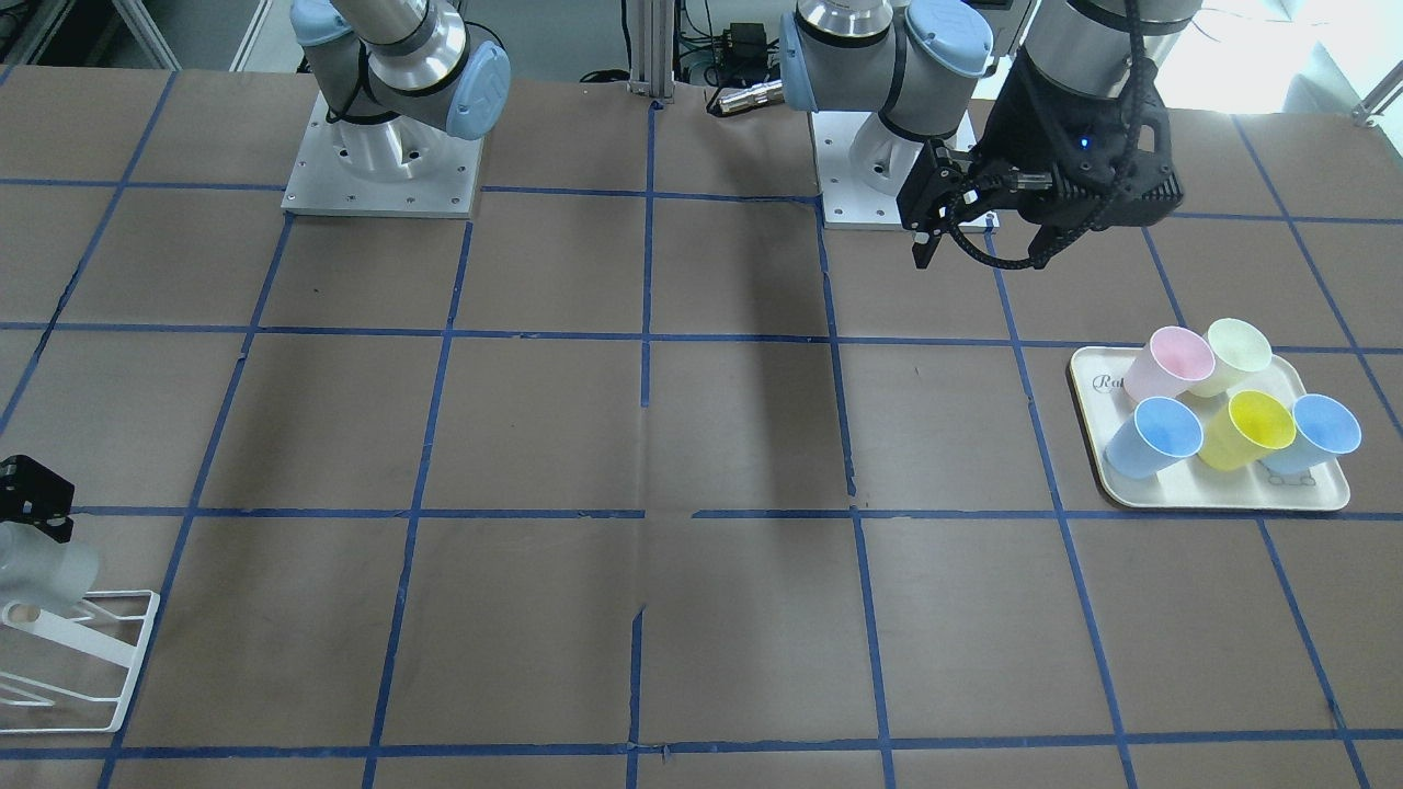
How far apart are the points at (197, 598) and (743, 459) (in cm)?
59.1
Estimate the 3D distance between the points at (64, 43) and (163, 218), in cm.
198.8
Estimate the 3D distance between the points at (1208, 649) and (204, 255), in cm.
128.7
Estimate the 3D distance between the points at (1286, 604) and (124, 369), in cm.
135.6
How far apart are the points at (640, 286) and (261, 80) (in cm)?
69.9
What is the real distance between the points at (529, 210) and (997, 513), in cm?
72.4
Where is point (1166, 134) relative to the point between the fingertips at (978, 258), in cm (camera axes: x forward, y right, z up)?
-16.8, 4.2, 3.6
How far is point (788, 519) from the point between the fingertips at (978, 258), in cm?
38.6
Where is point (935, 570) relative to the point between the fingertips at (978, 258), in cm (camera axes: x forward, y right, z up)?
25.3, 4.4, -29.5
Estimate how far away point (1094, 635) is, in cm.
80.7
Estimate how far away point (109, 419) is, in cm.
87.6
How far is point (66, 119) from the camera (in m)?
1.114
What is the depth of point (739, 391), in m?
0.938
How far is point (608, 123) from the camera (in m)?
1.159
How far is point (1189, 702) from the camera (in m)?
0.780
